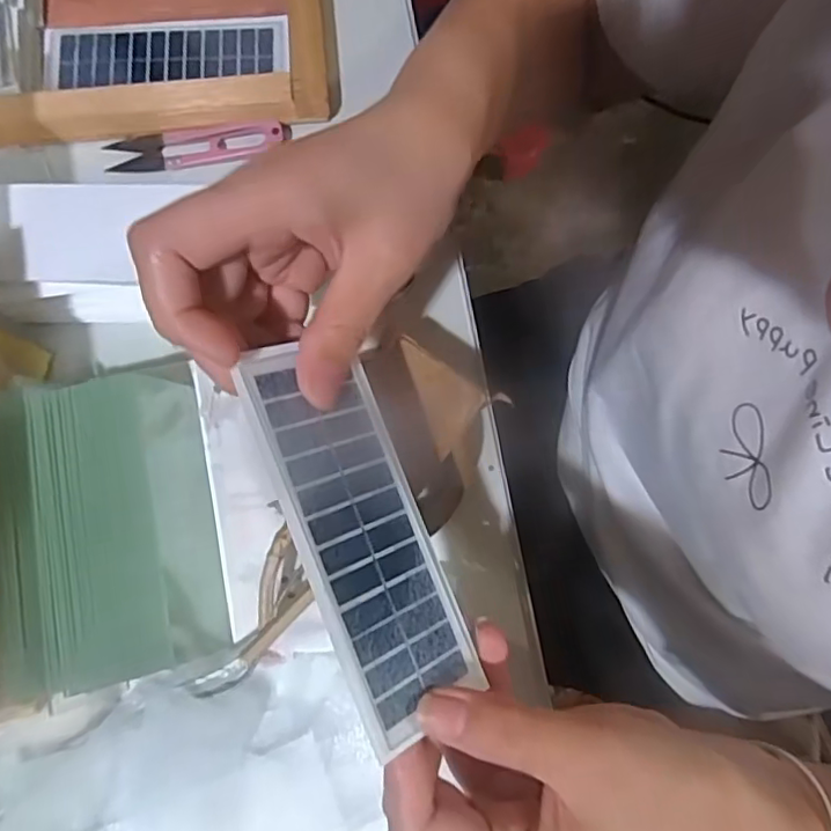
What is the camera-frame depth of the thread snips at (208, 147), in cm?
38.0
